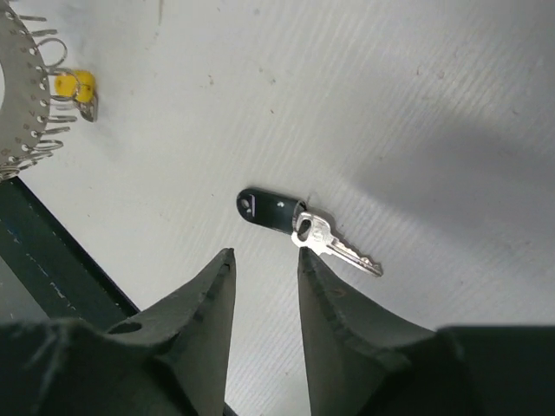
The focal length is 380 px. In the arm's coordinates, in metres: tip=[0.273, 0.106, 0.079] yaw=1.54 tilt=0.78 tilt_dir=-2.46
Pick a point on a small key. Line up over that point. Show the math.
Small key: at (316, 238)
Going straight down, the gripper lands at: (329, 214)
Error right in the picture ≈ -0.007 m
Error up in the picture ≈ -0.015 m
Picture right, in the arm's axes = (cos(yaw), sin(yaw)) = (cos(1.54), sin(1.54)) = (0.031, 1.000)
Picture up, in the arm's axes = (-sin(yaw), cos(yaw)) = (-1.000, 0.031)
Move = error right · picture right + error up · picture up = -0.007 · (0.031, 1.000) + (-0.015) · (-1.000, 0.031) = (0.015, -0.007) m
Target = tip + move = (0.273, 0.106) + (0.015, -0.007) = (0.288, 0.099) m
Distance to move = √(0.015² + (-0.007)²) = 0.017 m
Lined up before moving (within 0.02 m)? 0.017 < 0.02, so yes
